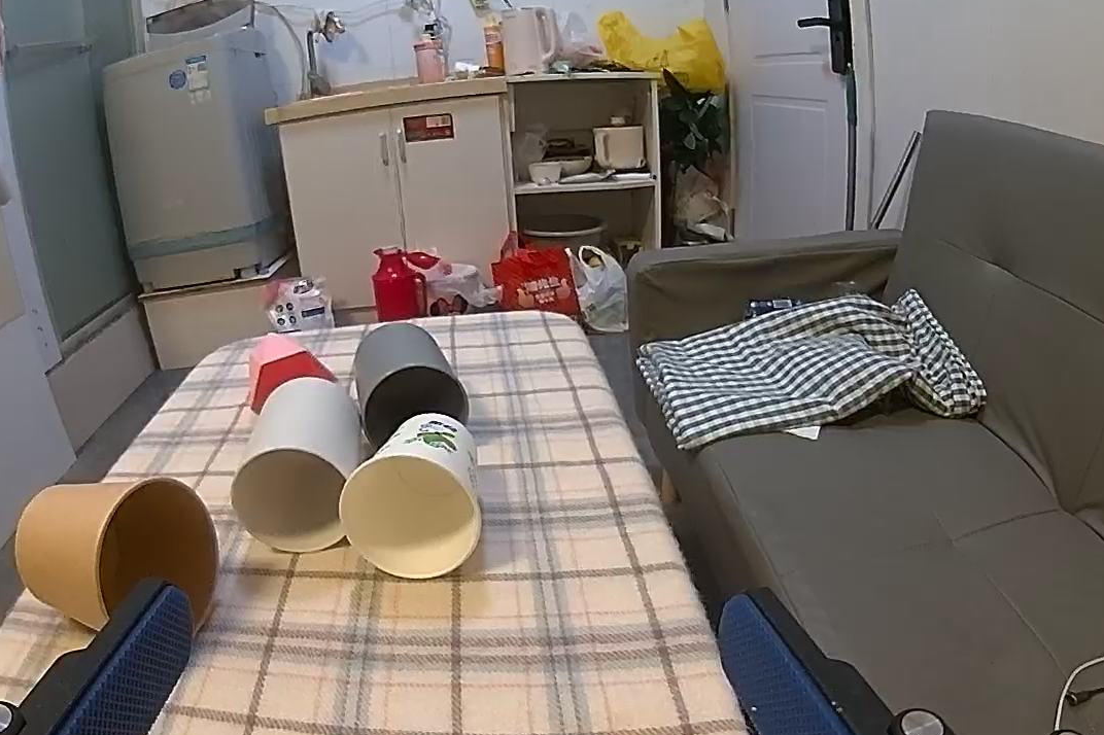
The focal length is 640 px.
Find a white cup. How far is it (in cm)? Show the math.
Position in the image: (410, 509)
Opposite edges: (377, 454), (471, 551)
Size in pixels = sqrt((471 - 377)**2 + (551 - 454)**2) = 135 px
Actual size ~ 6.9 cm
Depth = focal length * actual size / size in pixels = 640 * 6.9 / 135 = 32.7 cm
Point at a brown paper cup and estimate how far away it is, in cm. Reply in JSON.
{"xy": [90, 540], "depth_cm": 24.9}
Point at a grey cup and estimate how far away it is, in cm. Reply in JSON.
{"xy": [405, 374], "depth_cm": 41.4}
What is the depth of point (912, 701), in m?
0.396
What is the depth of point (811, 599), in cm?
53.0
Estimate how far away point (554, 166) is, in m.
2.022
